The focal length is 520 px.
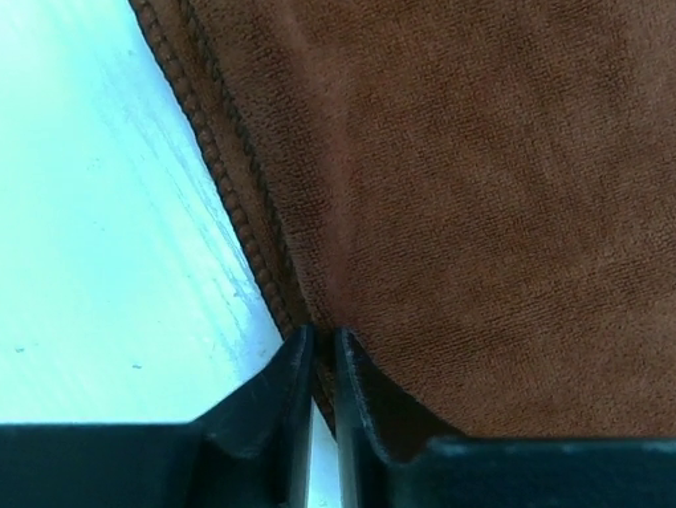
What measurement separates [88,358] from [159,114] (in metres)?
0.078

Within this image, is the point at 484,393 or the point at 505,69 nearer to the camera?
the point at 505,69

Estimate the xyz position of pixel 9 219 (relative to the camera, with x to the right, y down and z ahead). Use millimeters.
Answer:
(-95, -10, 148)

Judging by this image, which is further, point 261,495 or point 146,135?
point 146,135

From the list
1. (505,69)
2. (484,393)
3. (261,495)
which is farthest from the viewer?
(484,393)

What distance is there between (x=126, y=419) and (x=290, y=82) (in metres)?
0.116

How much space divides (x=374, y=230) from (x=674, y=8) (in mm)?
93

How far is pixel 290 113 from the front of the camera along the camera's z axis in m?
0.136

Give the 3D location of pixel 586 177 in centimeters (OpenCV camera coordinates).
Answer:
(6.7, -2.1, 14.3)

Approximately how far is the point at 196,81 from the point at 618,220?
12.1cm

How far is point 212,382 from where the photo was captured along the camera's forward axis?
162 millimetres

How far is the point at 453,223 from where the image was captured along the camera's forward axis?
0.478 ft

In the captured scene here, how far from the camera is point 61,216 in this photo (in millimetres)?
148

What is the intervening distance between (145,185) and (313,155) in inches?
1.92

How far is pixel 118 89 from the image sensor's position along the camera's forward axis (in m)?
0.140

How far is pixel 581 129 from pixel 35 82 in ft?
0.479

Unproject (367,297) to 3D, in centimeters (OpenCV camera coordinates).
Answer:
(0.9, 1.3, 15.0)

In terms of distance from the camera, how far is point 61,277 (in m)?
0.152

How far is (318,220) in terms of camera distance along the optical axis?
0.143m

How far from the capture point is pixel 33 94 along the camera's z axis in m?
0.140

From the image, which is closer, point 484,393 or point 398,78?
point 398,78

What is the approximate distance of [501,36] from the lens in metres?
0.134

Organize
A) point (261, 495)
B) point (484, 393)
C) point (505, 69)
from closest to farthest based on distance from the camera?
point (261, 495) → point (505, 69) → point (484, 393)
